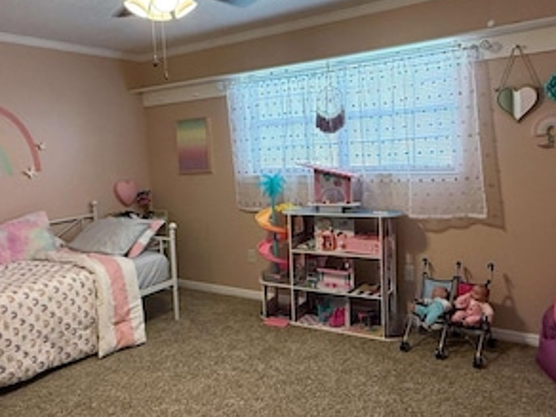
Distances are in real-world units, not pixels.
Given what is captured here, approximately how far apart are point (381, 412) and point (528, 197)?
169cm

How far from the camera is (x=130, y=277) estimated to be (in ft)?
11.6

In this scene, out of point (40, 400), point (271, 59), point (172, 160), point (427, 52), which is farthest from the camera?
point (172, 160)

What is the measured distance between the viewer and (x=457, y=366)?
3069mm

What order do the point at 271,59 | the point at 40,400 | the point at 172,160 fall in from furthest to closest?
the point at 172,160 > the point at 271,59 > the point at 40,400

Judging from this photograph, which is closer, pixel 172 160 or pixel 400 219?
pixel 400 219

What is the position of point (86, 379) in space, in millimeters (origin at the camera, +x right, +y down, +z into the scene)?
(-1175, 1037, 3041)

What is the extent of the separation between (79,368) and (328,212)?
2027 millimetres

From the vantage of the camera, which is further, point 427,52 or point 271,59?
point 271,59

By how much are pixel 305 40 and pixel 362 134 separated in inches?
34.9

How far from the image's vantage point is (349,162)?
12.7 feet

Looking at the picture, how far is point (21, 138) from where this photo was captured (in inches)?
156

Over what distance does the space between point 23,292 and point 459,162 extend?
115 inches

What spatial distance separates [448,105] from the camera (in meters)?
3.41

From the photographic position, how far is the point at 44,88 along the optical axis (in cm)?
412

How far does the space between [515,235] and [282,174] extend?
1.81 meters

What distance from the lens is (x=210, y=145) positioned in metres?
4.62

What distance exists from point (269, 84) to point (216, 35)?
667mm

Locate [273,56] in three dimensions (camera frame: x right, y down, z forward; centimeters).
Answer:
(-5, -127, 407)

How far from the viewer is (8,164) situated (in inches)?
153

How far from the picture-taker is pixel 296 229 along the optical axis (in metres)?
4.01

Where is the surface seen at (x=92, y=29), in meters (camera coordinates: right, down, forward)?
(-1.47, -1.42, 3.82)

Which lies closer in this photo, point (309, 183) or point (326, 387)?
point (326, 387)
